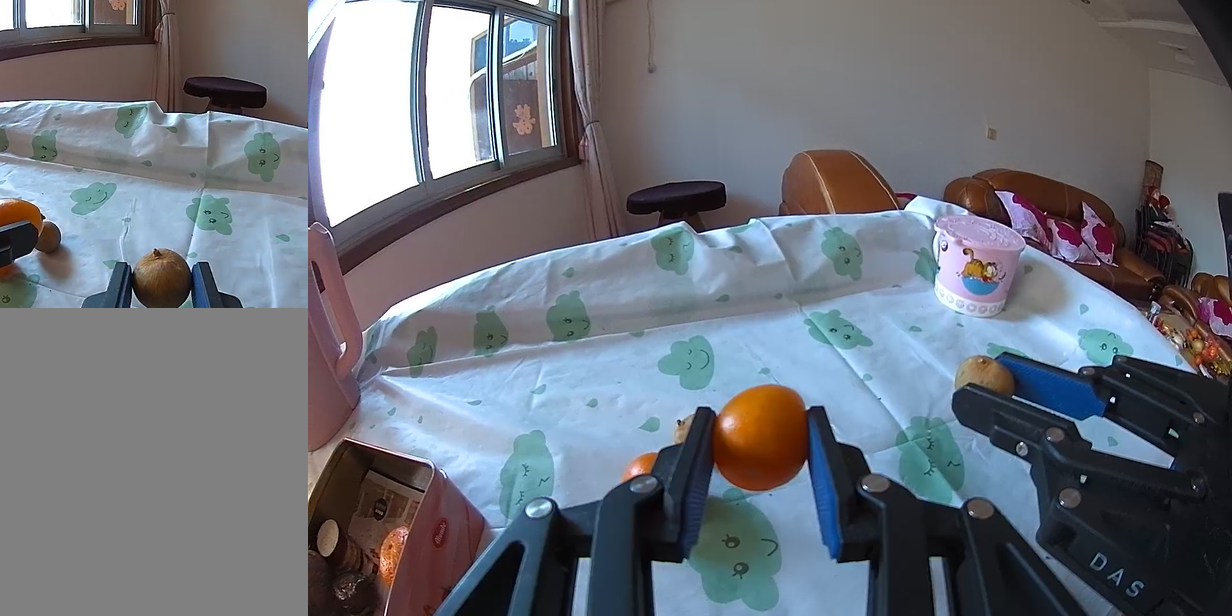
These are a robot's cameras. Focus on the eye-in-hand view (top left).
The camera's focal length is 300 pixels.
**40 mm of clearance, enough for the brown round fruit seen at (161, 279)?
1: Yes 2: No**
1: Yes

**Estimate the real-world distance between the table seen at (252, 171) and the brown round fruit seen at (161, 279).
1: 248 mm 2: 418 mm**
1: 248 mm

**Checking: how far is the table seen at (252, 171) from my camera right now?
1: 327 mm 2: 713 mm**
1: 327 mm

**Camera distance of the brown round fruit seen at (161, 279)?
1: 165 mm 2: 110 mm**
2: 110 mm

